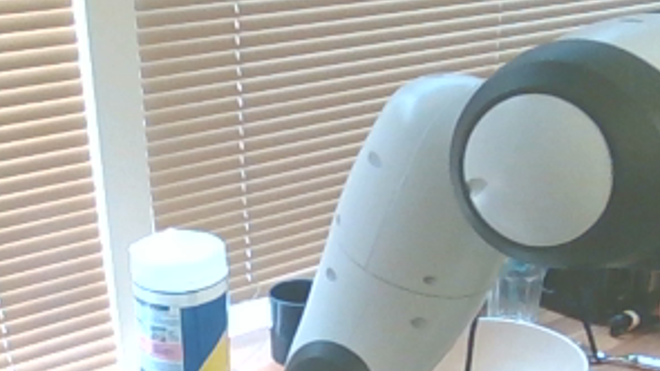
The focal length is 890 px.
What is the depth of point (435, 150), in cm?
49.8
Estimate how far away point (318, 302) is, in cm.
57.7
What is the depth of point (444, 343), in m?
0.569
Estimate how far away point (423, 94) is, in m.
0.510
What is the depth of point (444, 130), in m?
0.495
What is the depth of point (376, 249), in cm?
53.6
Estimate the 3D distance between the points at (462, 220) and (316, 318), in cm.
11.6
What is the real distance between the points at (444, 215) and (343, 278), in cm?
8.1
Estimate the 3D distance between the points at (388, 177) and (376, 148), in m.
0.023
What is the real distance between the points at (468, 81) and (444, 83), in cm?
1.4
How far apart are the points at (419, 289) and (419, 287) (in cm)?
0.2
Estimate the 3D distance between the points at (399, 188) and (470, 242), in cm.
5.2
